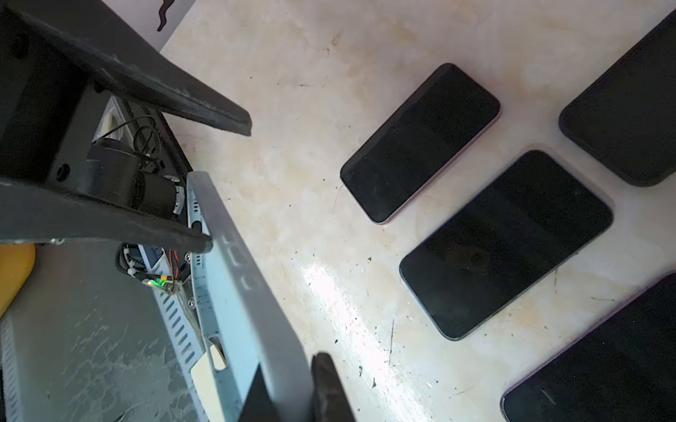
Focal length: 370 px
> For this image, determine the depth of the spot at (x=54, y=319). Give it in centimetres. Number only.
55.8
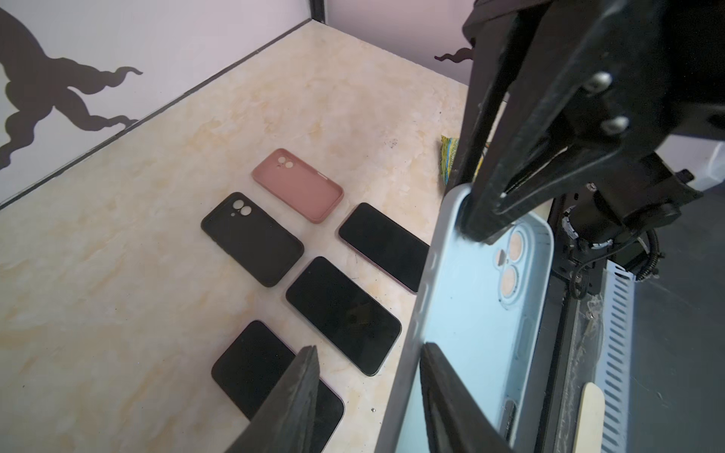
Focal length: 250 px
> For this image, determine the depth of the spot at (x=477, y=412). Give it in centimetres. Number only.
6.3
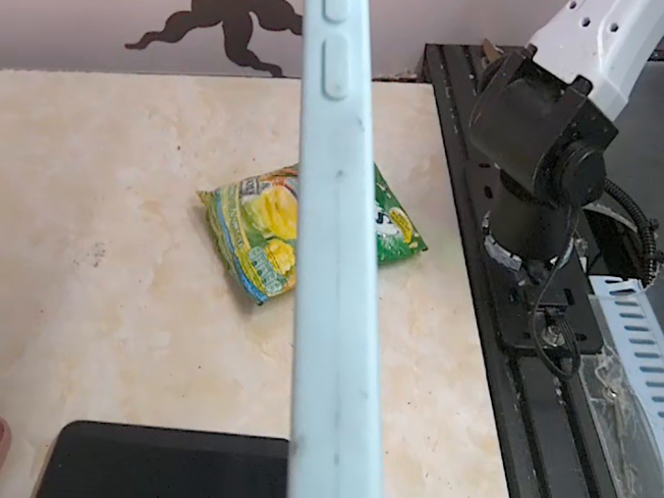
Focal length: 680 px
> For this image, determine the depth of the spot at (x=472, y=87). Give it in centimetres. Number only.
72.1
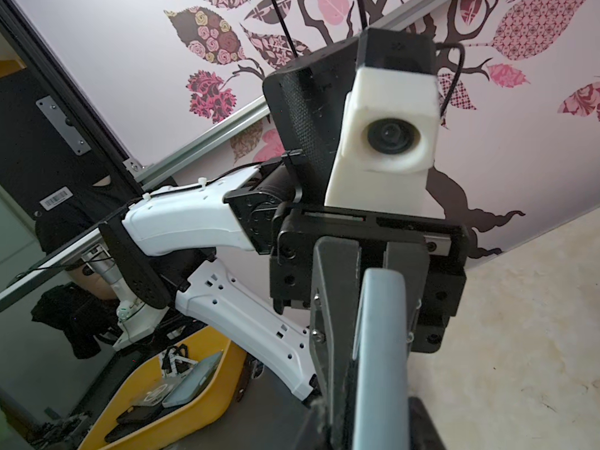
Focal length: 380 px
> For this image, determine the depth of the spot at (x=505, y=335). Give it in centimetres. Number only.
52.0
